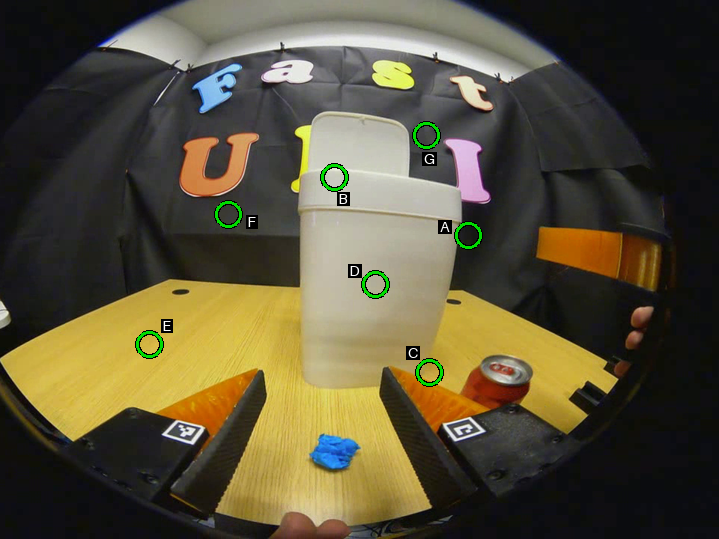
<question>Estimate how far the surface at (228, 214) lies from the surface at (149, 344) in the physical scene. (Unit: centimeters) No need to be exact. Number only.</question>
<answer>57</answer>
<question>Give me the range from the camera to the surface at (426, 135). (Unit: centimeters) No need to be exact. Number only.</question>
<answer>76</answer>
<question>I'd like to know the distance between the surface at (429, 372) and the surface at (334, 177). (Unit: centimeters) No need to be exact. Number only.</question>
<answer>32</answer>
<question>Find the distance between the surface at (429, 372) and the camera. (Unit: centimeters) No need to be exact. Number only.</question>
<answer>32</answer>
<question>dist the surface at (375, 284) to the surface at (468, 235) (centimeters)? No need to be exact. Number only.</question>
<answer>71</answer>
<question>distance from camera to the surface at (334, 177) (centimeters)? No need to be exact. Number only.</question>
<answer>21</answer>
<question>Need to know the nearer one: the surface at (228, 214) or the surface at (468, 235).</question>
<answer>surface at (228, 214)</answer>
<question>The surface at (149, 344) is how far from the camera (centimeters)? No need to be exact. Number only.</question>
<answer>26</answer>
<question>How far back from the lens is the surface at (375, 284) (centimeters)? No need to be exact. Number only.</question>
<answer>24</answer>
